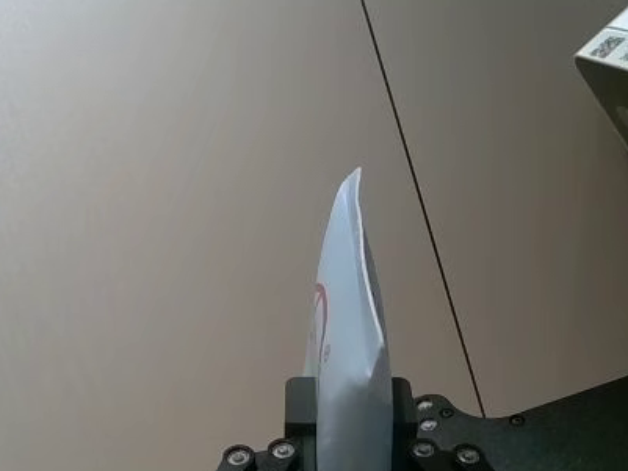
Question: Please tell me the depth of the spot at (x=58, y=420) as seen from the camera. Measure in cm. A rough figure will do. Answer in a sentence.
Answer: Relative to the camera, the spot at (x=58, y=420) sits at a depth of 40 centimeters.

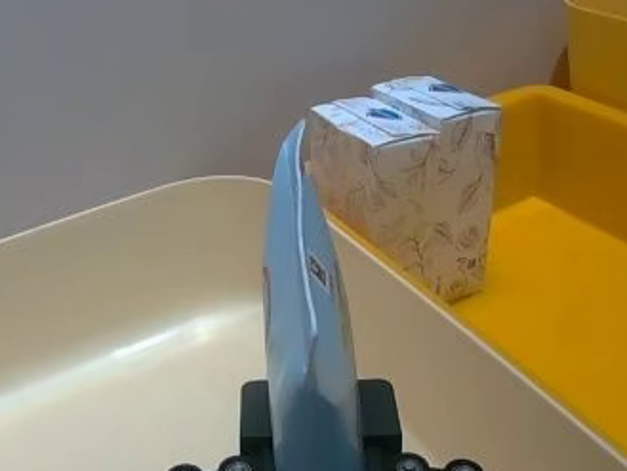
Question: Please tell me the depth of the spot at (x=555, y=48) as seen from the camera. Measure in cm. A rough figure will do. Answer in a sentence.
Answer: Relative to the camera, the spot at (x=555, y=48) sits at a depth of 46 centimeters.

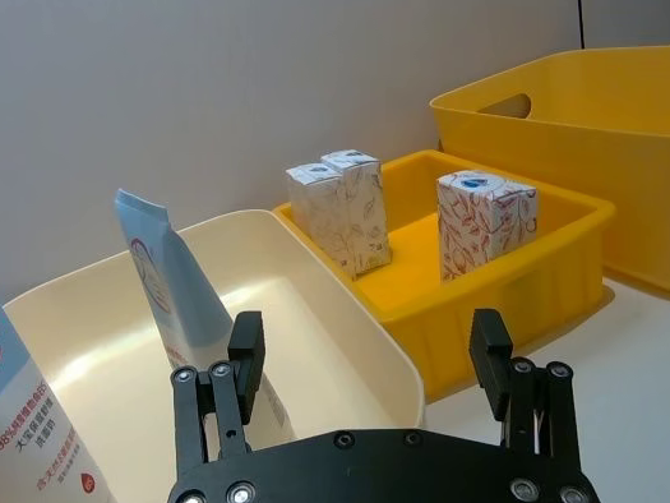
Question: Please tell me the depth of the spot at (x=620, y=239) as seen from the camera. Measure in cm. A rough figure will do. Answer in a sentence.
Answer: Relative to the camera, the spot at (x=620, y=239) sits at a depth of 34 centimeters.

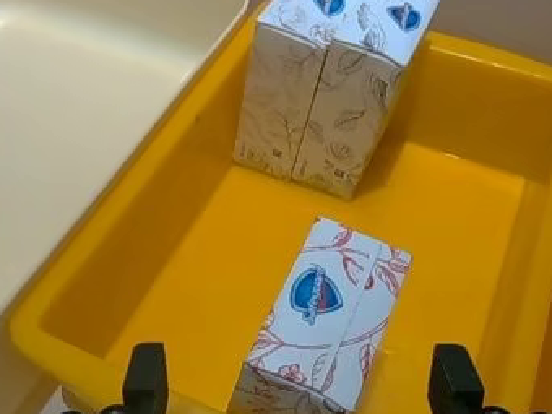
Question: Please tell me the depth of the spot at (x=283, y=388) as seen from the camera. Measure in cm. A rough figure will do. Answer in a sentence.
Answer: Relative to the camera, the spot at (x=283, y=388) sits at a depth of 18 centimeters.

